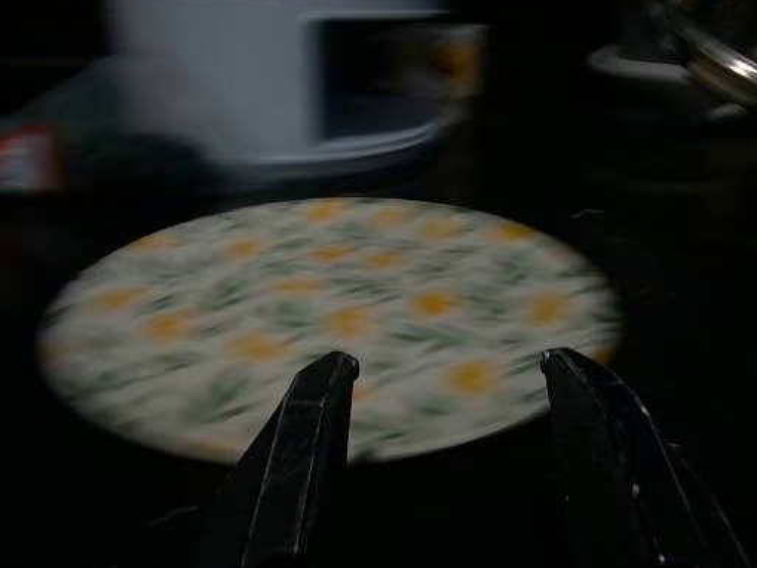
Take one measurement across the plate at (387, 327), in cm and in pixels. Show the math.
True span ≈ 20.9 cm
Edge pixels: (40, 338), (617, 321)
Span in pixels = √((617 − 40)² + (338 − 321)²) = 577 px
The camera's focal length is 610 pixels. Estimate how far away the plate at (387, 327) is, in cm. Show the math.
Depth = focal length × true span / span in pixels = 610 × 20.9 / 577 = 22.1 cm
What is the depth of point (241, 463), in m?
0.078
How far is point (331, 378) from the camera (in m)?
0.095
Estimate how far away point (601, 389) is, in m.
0.089
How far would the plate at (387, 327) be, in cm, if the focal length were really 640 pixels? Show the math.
Depth = focal length × true span / span in pixels = 640 × 20.9 / 577 = 23.2 cm
